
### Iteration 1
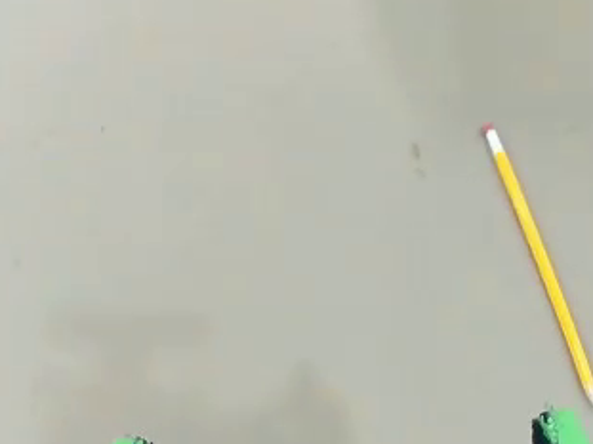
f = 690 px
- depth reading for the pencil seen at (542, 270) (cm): 38.2
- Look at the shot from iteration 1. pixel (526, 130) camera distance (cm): 40.4

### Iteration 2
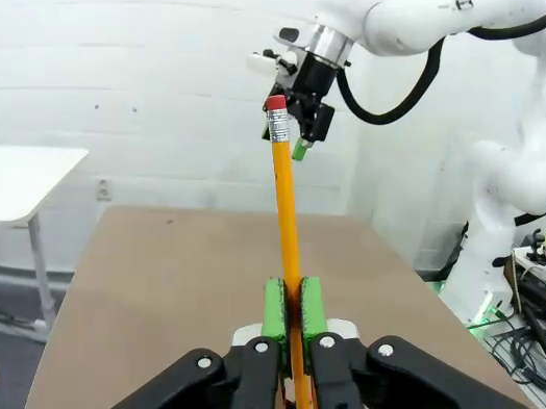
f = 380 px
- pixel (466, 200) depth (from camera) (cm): 196.9
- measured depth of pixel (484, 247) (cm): 68.4
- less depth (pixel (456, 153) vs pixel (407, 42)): pixel (407, 42)
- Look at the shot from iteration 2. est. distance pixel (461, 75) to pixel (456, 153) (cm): 41.8
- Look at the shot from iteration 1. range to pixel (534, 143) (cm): 40.2
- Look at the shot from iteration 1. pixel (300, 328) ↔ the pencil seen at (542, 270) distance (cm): 14.4
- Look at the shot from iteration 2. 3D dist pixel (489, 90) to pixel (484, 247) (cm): 144.0
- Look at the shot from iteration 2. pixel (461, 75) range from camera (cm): 166.8
